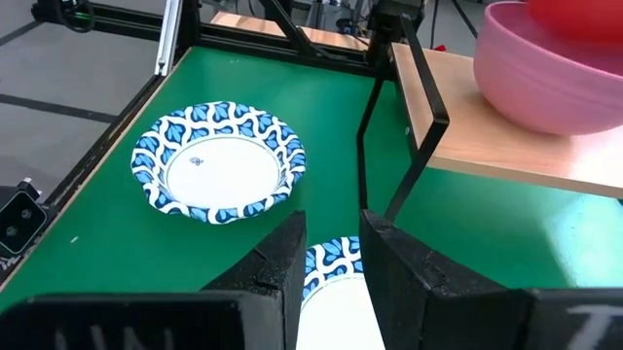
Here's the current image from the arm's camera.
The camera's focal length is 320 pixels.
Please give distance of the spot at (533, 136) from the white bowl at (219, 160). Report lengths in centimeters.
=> Close to 33.1 centimeters.
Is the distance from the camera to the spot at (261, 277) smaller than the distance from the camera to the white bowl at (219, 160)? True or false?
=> true
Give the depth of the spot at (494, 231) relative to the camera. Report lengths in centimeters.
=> The spot at (494, 231) sits about 38.6 centimeters away.
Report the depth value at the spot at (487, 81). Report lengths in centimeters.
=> I'd estimate 27.3 centimeters.
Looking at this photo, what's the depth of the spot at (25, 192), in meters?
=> The camera is 0.277 meters from the spot at (25, 192).
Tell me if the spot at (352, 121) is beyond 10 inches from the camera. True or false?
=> true
